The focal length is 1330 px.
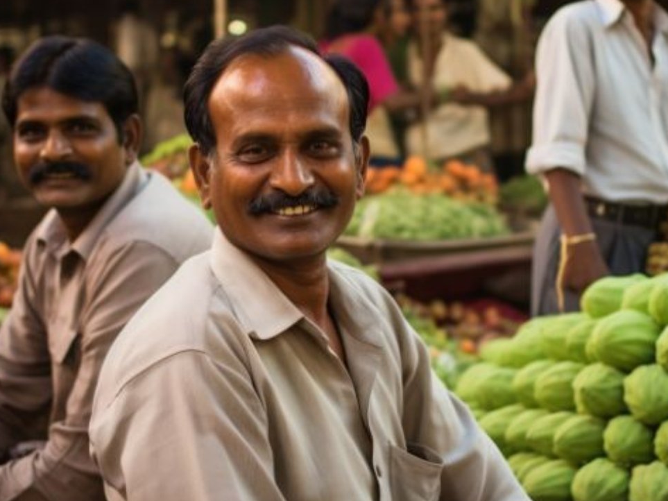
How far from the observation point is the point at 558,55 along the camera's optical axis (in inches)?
169

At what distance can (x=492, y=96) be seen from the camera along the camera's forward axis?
8.85 metres

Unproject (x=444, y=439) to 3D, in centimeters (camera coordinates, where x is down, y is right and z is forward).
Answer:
(33, 19, 233)

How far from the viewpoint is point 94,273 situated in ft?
9.83

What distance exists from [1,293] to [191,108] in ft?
8.82

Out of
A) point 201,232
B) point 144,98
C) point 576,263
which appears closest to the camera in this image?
point 201,232

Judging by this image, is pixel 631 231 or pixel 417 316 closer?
pixel 631 231

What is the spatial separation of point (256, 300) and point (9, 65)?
36.1 ft

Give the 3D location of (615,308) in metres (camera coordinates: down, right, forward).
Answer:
(0.14, 0.70, 3.29)

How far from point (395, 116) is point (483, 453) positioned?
6808mm

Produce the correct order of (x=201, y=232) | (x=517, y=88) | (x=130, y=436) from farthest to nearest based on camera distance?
(x=517, y=88)
(x=201, y=232)
(x=130, y=436)

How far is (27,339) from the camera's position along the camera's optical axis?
3333mm

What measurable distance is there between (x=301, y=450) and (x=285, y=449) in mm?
24

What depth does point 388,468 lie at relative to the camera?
216 centimetres

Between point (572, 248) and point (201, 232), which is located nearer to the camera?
point (201, 232)

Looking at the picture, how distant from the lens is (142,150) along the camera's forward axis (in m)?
13.4

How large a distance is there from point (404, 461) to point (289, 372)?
28 centimetres

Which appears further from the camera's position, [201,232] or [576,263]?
[576,263]

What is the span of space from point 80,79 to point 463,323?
12.3 ft

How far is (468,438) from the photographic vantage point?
2.39 metres

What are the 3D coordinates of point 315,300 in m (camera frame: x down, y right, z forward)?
(0.08, -0.03, 2.21)

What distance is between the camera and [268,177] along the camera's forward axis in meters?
2.08

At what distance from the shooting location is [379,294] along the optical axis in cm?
237
